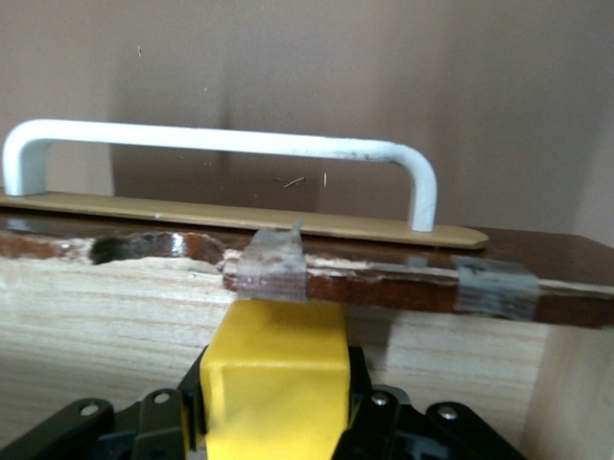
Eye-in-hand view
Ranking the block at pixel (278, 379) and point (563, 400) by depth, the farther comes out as point (563, 400).
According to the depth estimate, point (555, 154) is 26 cm from the camera.
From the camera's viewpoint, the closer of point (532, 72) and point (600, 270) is point (600, 270).
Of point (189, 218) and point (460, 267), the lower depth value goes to point (460, 267).
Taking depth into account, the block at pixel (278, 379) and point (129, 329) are 11 cm apart.
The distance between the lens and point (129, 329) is 20 cm.
